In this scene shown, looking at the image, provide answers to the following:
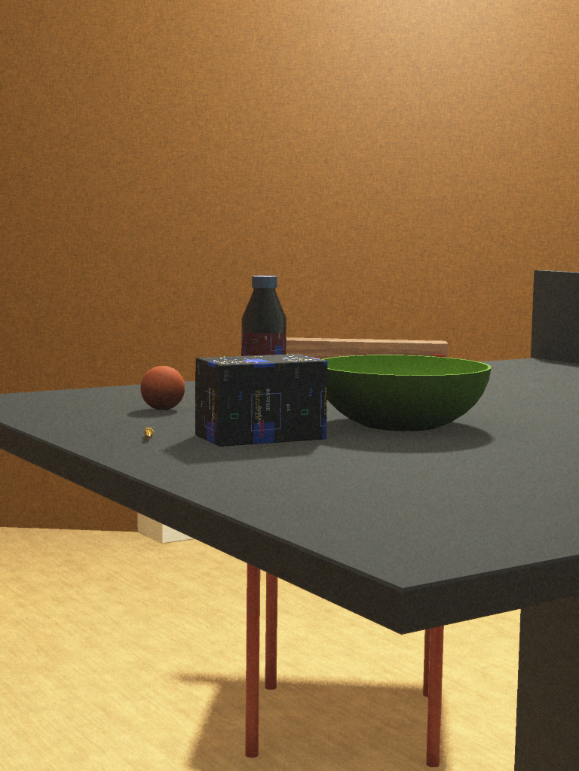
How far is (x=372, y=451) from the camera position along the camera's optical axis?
3.945 feet

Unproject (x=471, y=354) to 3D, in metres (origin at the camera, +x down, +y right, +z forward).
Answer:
(-0.108, 0.629, 4.219)

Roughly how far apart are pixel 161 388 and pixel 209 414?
19.3cm

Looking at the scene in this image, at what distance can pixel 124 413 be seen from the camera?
4.641 feet

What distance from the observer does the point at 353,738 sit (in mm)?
2672

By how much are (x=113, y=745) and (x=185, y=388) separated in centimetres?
127.1

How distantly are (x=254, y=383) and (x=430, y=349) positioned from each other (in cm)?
163.3

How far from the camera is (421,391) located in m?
1.263

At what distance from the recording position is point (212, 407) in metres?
1.227

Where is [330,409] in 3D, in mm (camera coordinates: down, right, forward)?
(29, 49, 1464)

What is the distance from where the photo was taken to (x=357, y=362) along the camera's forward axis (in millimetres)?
1437

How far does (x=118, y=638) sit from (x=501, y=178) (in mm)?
2005

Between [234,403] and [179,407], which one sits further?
[179,407]

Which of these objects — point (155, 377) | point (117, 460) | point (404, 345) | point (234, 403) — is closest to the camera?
point (117, 460)

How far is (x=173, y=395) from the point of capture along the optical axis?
4.667ft

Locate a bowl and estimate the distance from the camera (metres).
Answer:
[404, 392], 1.264 metres

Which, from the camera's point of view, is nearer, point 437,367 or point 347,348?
point 437,367

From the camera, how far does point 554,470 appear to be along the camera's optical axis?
3.681 ft
